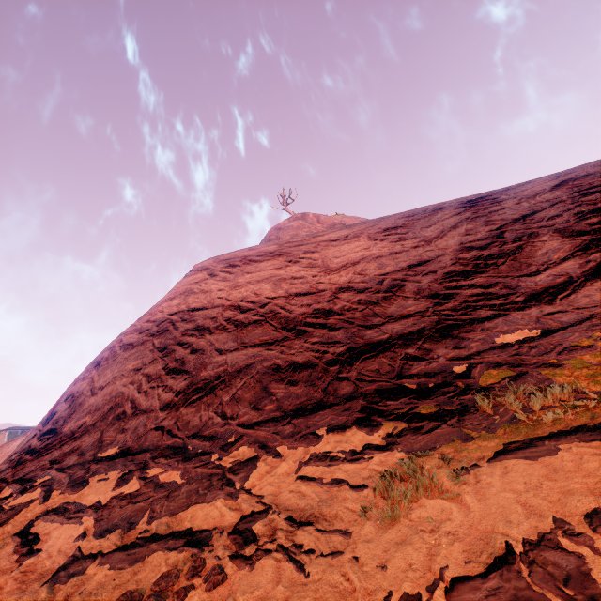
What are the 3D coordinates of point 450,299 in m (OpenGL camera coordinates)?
(2.84, 0.03, -5.70)

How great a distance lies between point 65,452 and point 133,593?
458 centimetres

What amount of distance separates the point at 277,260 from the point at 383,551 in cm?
998

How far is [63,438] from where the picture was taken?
569 cm

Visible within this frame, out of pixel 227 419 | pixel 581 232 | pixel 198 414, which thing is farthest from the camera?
pixel 581 232

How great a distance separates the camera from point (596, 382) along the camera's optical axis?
2539 mm

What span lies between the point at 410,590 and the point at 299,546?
0.76m

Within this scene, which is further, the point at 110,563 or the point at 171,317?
the point at 171,317

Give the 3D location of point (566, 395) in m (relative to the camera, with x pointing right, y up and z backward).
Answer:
(2.18, -0.78, -2.46)

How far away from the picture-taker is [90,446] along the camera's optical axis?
16.4 feet

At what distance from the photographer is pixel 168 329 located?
793 centimetres

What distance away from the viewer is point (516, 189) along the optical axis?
32.0 ft

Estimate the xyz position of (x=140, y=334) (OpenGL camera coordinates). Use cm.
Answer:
(-438, -94, -822)

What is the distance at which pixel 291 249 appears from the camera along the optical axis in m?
12.0

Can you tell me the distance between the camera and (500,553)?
1.36 m

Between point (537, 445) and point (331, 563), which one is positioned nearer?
point (331, 563)

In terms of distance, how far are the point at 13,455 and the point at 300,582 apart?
25.6 ft

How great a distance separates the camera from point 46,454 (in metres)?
5.38

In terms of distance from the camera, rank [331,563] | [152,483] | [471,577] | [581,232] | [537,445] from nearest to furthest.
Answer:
[471,577] → [331,563] → [537,445] → [152,483] → [581,232]

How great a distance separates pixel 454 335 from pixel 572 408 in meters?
2.22

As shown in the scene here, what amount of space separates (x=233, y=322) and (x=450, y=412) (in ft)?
17.9

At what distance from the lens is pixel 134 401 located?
5.75 meters

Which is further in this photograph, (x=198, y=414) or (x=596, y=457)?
(x=198, y=414)
